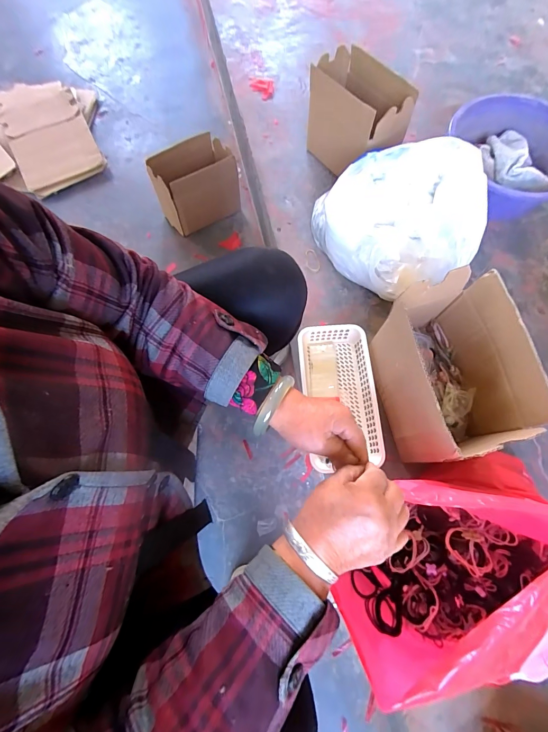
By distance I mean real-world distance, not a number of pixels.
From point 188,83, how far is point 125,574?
1600 millimetres

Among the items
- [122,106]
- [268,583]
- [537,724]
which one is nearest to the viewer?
[268,583]

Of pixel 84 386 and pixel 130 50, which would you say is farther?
pixel 130 50

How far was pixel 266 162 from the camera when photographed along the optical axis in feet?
2.75

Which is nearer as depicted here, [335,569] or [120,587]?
[120,587]

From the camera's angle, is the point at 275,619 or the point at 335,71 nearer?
the point at 275,619

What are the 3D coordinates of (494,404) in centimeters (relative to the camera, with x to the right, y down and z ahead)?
(34.5, 6.0, 52.1)

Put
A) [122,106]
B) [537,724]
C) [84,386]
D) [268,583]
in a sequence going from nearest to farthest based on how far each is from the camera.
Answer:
[84,386] → [268,583] → [537,724] → [122,106]

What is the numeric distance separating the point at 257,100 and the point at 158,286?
0.87 m

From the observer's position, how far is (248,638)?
0.25 meters

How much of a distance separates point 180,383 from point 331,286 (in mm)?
448

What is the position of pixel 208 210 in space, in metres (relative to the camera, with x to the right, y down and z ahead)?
(-0.189, -0.450, 0.965)

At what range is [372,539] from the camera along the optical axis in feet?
0.94

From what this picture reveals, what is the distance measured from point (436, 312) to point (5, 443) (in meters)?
0.62

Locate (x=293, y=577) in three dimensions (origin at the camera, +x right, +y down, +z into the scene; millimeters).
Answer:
(16, 171, 270)

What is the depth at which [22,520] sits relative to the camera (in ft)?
0.62

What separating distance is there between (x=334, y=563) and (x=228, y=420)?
56.3cm

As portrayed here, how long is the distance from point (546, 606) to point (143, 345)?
1.753 ft

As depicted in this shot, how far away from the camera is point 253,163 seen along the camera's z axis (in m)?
0.86

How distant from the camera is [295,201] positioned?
0.81m

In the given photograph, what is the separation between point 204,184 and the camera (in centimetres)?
90.3

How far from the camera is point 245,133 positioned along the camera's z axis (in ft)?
2.96

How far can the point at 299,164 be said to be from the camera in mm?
837
